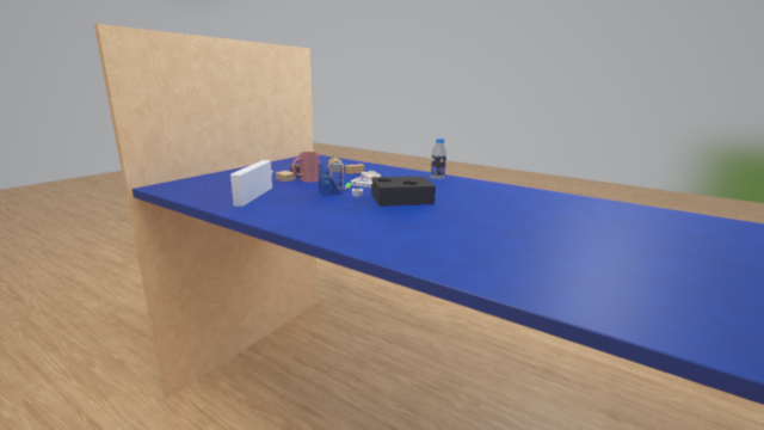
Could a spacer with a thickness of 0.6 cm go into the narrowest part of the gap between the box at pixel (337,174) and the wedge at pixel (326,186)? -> yes
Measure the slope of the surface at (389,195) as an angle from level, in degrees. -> 90 degrees
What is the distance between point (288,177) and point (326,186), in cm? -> 22.3 cm
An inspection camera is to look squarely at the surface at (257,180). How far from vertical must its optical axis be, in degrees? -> 90 degrees
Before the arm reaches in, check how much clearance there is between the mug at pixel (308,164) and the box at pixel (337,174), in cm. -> 9.9 cm
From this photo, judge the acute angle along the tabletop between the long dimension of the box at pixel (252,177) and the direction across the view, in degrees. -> 82 degrees
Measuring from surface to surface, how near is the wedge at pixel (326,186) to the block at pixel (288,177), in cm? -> 17.2 cm
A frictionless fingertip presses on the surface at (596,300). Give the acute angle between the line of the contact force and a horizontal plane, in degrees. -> 90 degrees
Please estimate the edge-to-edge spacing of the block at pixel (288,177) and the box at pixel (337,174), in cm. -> 16.0 cm
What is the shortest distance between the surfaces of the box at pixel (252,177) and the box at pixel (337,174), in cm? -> 18.0 cm
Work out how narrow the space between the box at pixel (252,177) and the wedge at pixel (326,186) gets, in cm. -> 15.4 cm
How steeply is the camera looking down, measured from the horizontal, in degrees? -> 19 degrees
